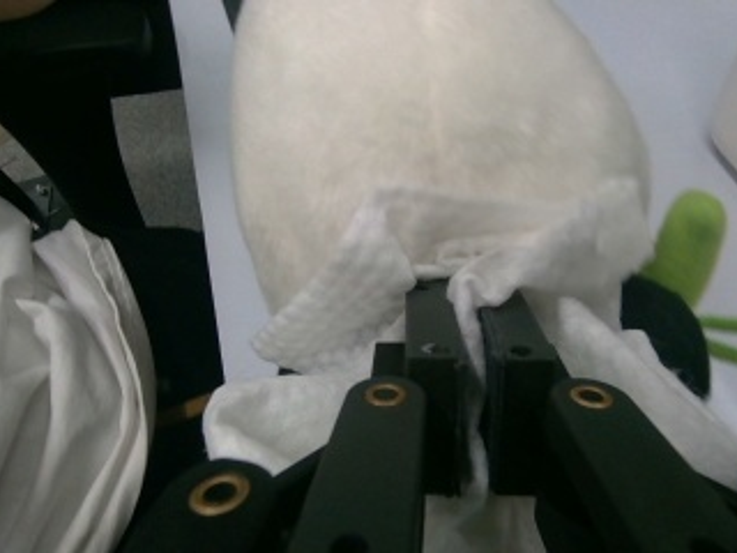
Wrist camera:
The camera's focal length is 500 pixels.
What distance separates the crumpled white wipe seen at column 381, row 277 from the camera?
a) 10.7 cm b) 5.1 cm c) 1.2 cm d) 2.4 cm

a

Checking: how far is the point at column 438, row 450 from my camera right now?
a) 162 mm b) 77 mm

b

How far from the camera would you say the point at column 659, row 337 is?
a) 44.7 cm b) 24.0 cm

b

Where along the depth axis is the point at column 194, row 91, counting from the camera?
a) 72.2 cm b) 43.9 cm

b

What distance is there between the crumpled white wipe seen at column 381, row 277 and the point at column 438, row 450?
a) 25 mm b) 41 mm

b

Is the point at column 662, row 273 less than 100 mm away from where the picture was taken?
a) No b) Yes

a

